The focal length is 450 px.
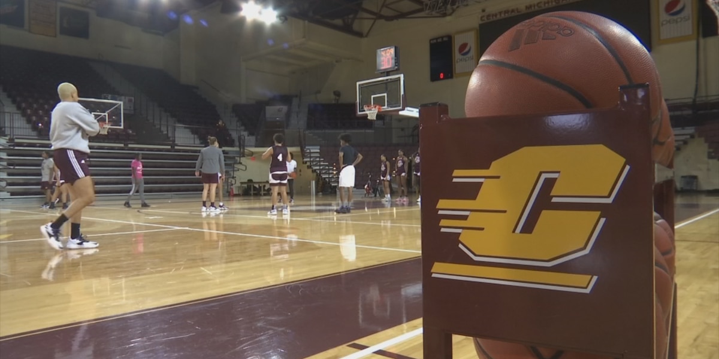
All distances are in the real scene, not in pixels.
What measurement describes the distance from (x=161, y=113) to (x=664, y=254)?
20.7 meters

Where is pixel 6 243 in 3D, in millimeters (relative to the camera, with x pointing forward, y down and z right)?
(4578, 644, -3557)

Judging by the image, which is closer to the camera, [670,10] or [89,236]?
[89,236]

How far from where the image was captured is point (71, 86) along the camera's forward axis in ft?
13.2

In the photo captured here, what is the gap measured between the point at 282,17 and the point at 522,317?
20.5 m

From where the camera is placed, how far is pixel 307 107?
22.8 metres

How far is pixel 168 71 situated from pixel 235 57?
3.62 meters

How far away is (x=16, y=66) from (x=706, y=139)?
2422 centimetres

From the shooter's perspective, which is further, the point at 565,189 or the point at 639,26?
the point at 639,26

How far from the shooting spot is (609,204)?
0.75 metres

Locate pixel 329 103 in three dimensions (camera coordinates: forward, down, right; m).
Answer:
(22.89, -3.82, -1.53)

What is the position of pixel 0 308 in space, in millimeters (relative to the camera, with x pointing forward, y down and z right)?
(2213, 630, -1752)

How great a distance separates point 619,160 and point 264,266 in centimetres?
272

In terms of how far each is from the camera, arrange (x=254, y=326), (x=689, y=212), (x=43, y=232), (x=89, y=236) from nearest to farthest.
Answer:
(x=254, y=326)
(x=43, y=232)
(x=89, y=236)
(x=689, y=212)

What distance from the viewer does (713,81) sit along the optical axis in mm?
14719

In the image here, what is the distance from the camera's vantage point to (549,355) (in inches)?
34.4

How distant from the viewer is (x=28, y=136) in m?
14.1

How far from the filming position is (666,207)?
126 centimetres

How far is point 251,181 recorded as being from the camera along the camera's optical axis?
18641mm

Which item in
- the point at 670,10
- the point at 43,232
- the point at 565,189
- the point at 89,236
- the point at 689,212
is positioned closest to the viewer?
the point at 565,189

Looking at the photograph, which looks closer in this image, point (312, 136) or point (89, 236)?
point (89, 236)

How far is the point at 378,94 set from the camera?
1352 cm

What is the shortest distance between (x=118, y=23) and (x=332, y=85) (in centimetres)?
1041
